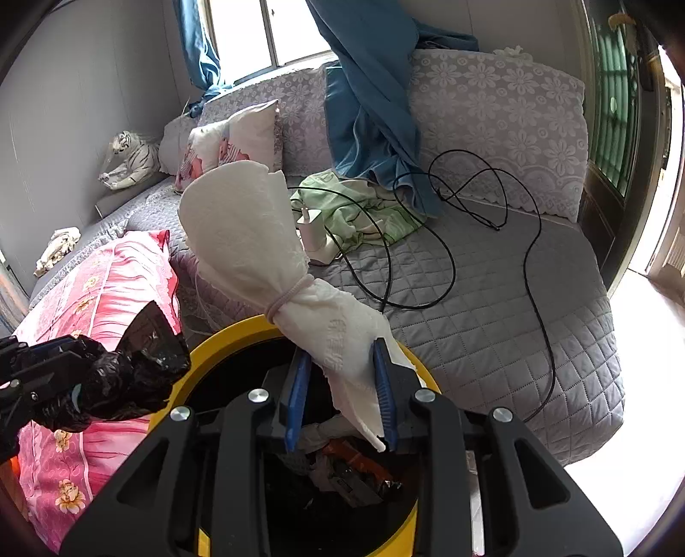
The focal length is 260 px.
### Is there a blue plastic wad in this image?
Nope.

### Give a pixel on a green cloth, and its distance along the optical axis in cm. (Use "can't see it" if it's out of view.)
358,214, 54.8 centimeters

### What's the z-distance of pixel 541,188 from the camera in cm? Use a full sentence.
From the viewpoint of this photo, pixel 541,188 is 53.5 centimeters away.

